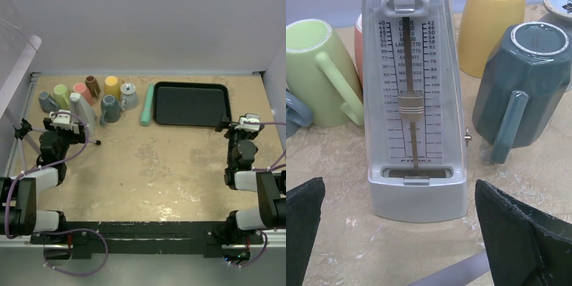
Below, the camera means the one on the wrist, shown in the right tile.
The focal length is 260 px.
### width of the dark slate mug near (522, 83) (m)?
Maybe 0.078 meters.

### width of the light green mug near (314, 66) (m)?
Maybe 0.072 meters.

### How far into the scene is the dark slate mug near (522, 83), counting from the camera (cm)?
21.9 centimeters, roughly.

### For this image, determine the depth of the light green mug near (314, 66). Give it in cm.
It's 25.1 centimeters away.

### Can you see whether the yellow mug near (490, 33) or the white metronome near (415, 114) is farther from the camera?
The yellow mug.

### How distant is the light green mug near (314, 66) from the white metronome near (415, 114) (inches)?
About 5.8 inches.

